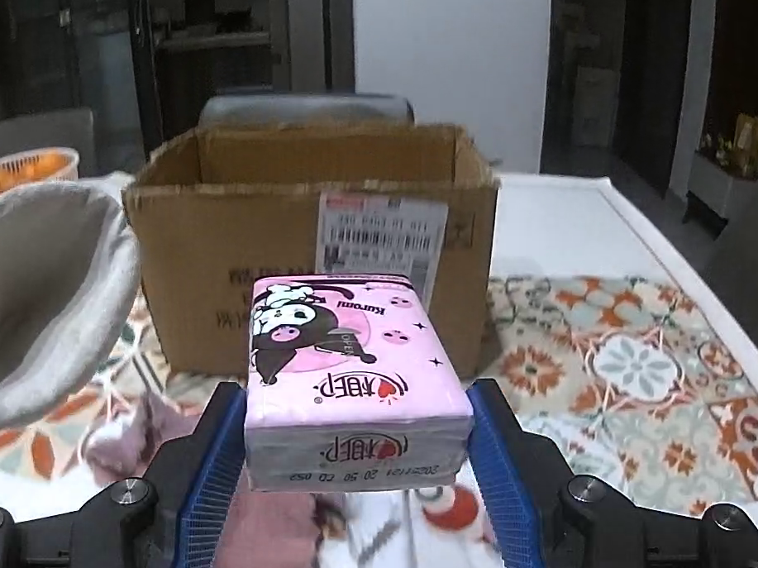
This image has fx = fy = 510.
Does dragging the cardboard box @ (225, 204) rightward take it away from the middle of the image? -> no
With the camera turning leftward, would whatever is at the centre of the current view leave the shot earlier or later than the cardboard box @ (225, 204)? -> earlier
